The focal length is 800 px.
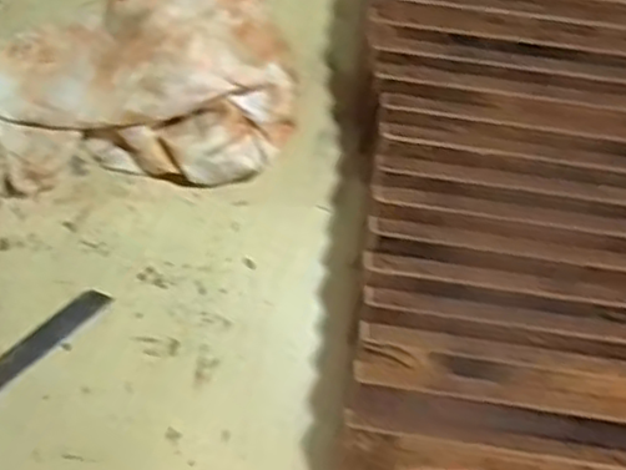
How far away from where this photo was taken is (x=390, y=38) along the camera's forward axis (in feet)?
1.625

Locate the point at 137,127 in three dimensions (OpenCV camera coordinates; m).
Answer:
(-0.112, -0.068, 0.500)

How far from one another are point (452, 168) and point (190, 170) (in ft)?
0.523

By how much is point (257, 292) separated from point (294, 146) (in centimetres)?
10.0

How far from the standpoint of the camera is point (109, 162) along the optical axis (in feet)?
1.698

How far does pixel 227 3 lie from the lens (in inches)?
20.30

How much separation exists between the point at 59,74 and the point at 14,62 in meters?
0.031

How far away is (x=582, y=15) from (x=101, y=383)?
0.373 metres

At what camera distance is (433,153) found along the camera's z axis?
487 millimetres

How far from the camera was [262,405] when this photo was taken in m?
0.492

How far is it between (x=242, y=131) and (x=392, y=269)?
12.4cm

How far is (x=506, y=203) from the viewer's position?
0.485 m

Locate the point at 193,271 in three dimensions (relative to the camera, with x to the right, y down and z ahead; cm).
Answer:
(-7.7, 2.3, 50.6)

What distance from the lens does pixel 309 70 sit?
0.545 meters

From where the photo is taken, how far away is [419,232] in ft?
1.555

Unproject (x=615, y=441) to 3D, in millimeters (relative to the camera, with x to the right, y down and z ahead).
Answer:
(159, 110, 460)

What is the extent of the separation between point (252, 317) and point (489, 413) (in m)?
0.148

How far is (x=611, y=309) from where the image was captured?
0.474 m
